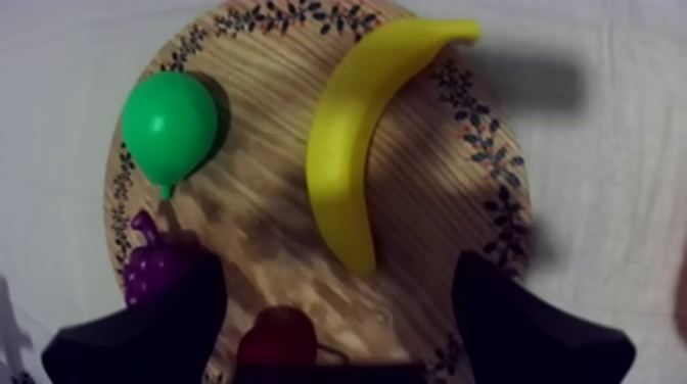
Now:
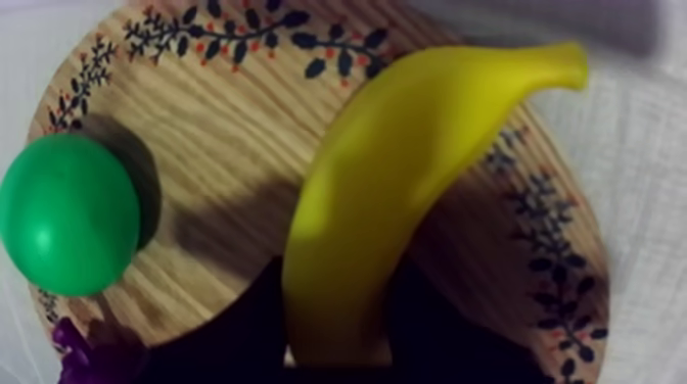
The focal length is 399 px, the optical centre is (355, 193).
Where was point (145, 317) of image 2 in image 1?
[205, 215]
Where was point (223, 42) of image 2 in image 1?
[275, 22]
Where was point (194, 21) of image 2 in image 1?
[259, 13]
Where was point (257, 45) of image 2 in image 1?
[294, 21]
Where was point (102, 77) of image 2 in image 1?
[197, 49]
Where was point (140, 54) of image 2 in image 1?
[224, 33]
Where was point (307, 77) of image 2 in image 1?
[321, 34]
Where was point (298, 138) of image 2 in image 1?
[317, 67]
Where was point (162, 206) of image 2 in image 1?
[230, 125]
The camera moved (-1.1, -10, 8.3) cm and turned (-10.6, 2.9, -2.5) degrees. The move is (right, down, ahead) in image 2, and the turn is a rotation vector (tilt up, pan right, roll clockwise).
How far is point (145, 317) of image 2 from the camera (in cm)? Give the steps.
Match in image 1: (205, 215)
Lens distortion: too large to triangulate
Depth ≈ 17.3 cm
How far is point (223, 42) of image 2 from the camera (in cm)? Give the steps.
Match in image 1: (275, 22)
Lens distortion: too large to triangulate
Depth ≈ 12.1 cm
